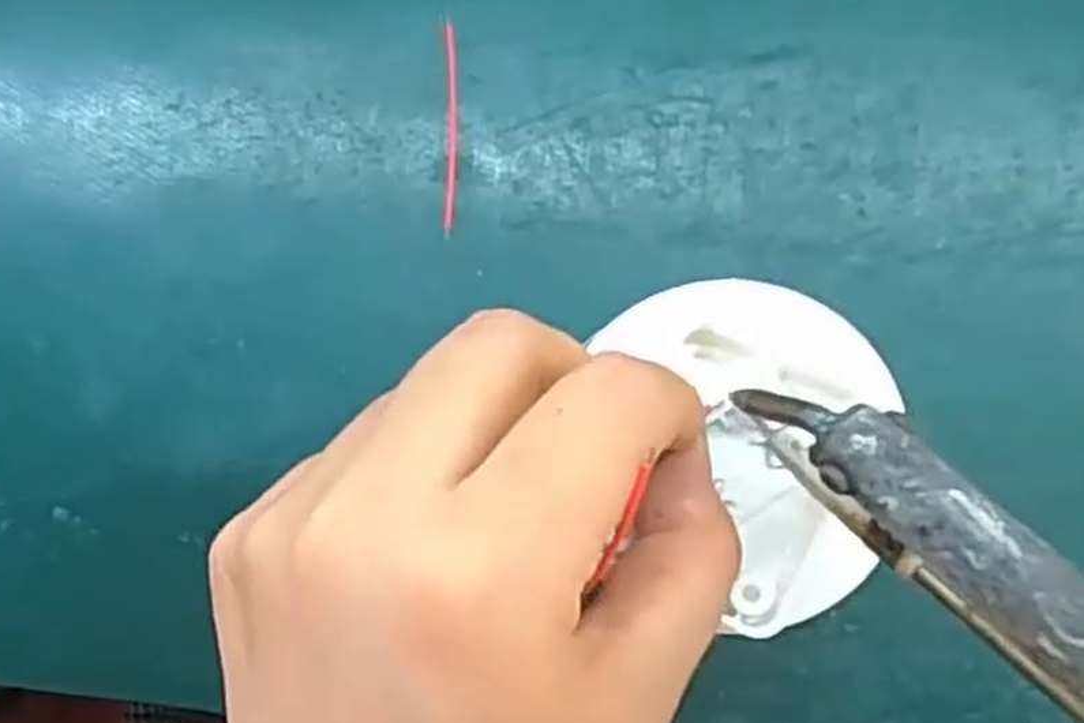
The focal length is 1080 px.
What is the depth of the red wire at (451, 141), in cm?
27.6
